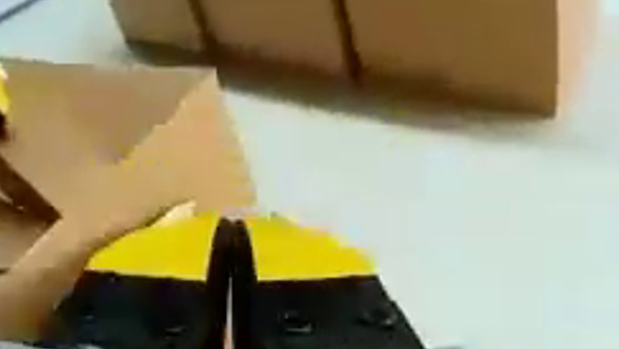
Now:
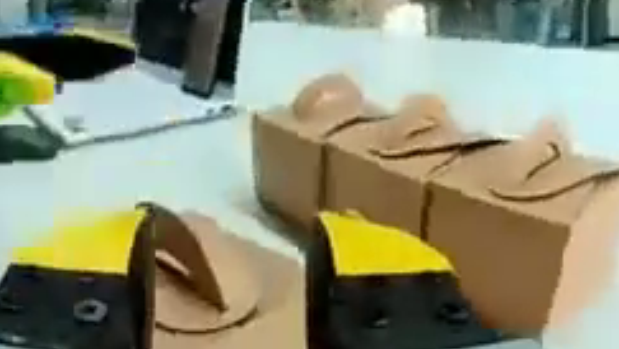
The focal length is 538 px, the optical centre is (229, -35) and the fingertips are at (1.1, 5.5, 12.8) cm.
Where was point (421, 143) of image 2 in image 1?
out of view
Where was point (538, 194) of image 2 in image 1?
out of view
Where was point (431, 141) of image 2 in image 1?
out of view
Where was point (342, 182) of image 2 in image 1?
out of view
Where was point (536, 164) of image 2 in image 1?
out of view
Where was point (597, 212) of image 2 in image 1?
out of view
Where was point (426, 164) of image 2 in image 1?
out of view
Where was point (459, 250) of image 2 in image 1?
[395, 4]
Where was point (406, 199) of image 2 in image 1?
out of view
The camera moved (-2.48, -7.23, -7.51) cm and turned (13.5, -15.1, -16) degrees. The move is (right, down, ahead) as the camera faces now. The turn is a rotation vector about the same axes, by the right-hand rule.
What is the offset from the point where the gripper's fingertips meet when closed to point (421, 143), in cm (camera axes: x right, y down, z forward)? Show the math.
Same point in image 1: out of view, so can't triangulate
Estimated depth ≈ 32.1 cm
Right of the camera ≈ 12.5 cm
Down from the camera ≈ 11.6 cm
From the fingertips = (right, down, depth) − fingertips = (12.5, 11.6, 32.1) − (1.1, 5.5, 12.8) = (11.4, 6.1, 19.3) cm
If I closed now, would that point be between the fingertips? no
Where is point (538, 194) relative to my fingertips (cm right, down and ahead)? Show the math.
Same point in image 1: out of view, so can't triangulate
Estimated depth ≈ 22.6 cm
Right of the camera ≈ 16.0 cm
Down from the camera ≈ 11.9 cm
From the fingertips = (right, down, depth) − fingertips = (16.0, 11.9, 22.6) − (1.1, 5.5, 12.8) = (14.9, 6.4, 9.8) cm
If I closed now, would that point be between the fingertips? no
